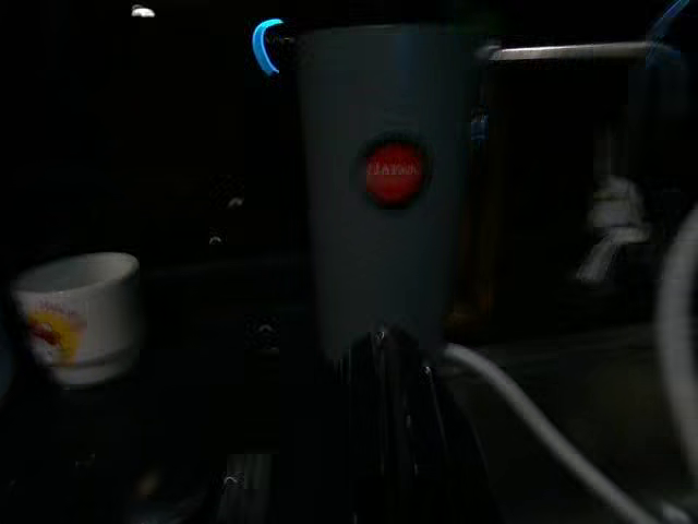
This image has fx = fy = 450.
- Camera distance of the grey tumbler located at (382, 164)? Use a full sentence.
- In this image, the depth of the grey tumbler located at (382, 164) is roughly 27.6 cm.
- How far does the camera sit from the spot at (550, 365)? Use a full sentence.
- From the lens, the spot at (550, 365) is about 40.5 cm away.
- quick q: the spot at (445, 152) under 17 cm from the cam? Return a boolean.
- false
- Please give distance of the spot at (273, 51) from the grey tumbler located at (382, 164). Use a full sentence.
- In the real scene, the spot at (273, 51) and the grey tumbler located at (382, 164) are separated by 18.1 cm, point to point.
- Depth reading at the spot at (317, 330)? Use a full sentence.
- Seen from the camera, the spot at (317, 330) lies at a depth of 41.0 cm.
